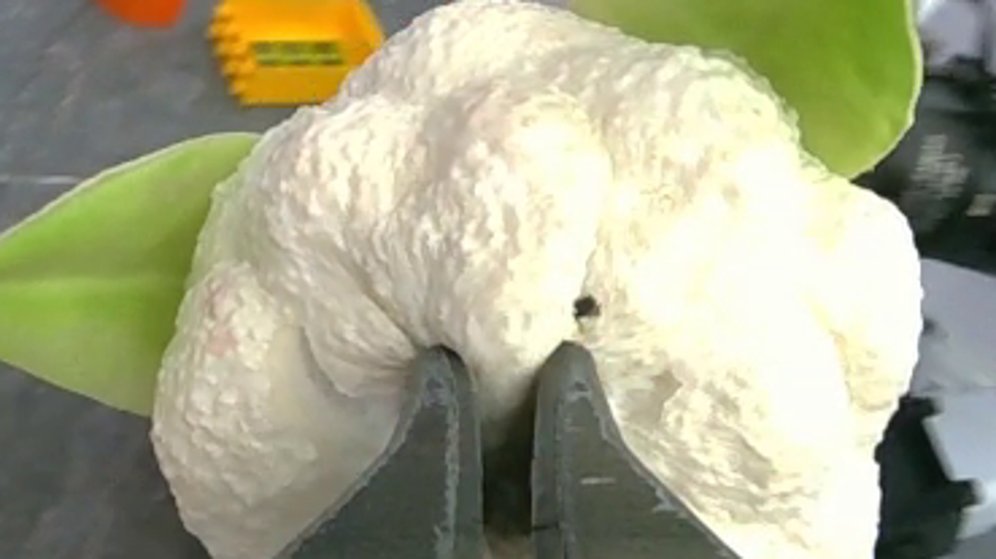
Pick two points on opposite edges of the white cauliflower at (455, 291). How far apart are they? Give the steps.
True span: about 10.1 cm
Opposite edges: (192, 272), (919, 325)
Apparent span = sqrt((919 - 192)^2 + (325 - 272)^2) = 729 px
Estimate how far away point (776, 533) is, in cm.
15.7
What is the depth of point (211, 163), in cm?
17.4
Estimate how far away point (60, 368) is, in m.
0.176
